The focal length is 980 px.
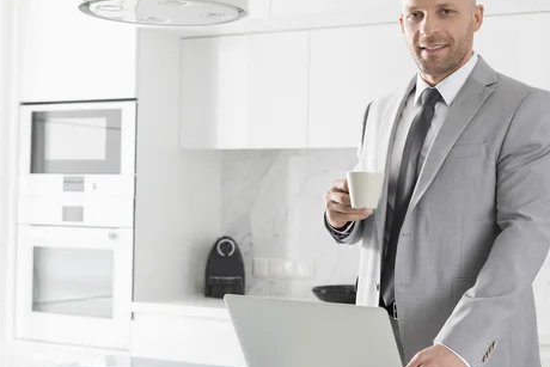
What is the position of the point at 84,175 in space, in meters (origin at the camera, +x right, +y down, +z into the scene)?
(-0.78, -0.03, 4.02)

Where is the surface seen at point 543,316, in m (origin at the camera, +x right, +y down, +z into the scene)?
(0.98, 0.49, 3.58)

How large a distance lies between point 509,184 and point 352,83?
1734mm

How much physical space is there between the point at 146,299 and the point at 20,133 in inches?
35.9

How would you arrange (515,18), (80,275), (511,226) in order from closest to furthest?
(511,226) → (515,18) → (80,275)

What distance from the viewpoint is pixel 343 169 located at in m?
4.10

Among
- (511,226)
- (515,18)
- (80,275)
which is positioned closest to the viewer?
(511,226)

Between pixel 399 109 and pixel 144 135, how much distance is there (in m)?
1.83

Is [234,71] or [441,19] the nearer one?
[441,19]

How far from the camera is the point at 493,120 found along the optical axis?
2.09 meters

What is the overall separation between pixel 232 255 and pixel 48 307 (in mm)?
810

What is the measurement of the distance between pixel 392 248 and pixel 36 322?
2.40 meters

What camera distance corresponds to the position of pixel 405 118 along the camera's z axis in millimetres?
2273

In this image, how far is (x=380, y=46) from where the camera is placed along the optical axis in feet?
12.0

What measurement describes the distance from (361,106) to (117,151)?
3.32 feet

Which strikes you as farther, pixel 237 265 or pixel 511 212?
pixel 237 265

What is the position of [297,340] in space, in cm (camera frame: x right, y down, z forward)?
(4, 26, 164)

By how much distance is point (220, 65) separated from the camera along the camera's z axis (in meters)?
4.04

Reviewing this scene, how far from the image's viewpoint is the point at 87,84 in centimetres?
401

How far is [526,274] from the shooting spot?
1943 millimetres

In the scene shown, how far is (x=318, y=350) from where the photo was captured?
64.0 inches

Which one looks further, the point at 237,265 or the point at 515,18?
the point at 237,265

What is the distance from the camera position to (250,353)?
1.74m
